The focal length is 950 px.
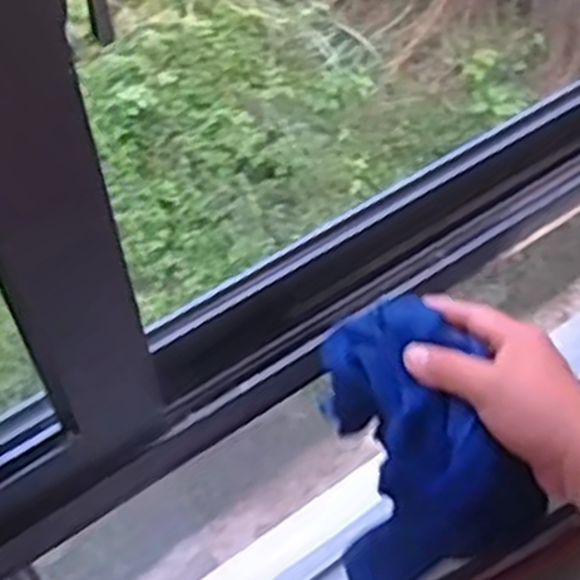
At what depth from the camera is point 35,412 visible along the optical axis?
61.8 centimetres

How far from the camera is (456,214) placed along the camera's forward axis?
770mm

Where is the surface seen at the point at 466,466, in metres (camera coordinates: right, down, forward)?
(0.097, 0.096, 0.528)

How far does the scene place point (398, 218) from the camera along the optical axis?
0.767 m

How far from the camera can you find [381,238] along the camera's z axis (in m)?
0.763

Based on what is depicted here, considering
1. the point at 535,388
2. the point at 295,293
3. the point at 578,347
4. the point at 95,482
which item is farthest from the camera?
the point at 578,347

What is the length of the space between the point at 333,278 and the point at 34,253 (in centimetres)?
33.2

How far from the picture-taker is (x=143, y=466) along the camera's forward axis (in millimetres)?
659

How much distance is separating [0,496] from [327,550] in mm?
666

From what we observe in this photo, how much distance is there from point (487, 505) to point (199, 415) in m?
0.220

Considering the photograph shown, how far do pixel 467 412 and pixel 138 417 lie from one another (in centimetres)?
21.5

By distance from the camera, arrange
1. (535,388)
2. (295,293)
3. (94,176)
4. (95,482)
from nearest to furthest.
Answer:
(94,176) < (535,388) < (95,482) < (295,293)

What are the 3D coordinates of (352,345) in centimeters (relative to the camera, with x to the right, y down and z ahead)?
(3.9, 3.3, 58.8)

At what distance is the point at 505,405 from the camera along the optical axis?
1.681 feet

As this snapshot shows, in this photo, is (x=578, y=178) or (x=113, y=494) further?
(x=578, y=178)

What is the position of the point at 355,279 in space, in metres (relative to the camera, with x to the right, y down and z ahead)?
(0.052, -0.008, 0.752)

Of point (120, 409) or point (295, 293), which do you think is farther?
point (295, 293)

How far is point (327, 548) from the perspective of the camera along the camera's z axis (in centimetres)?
120.5

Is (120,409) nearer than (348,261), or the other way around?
(120,409)

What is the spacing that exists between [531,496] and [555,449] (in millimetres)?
50

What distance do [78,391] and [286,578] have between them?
705 mm

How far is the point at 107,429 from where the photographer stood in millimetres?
609

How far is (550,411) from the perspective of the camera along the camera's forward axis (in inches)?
19.85
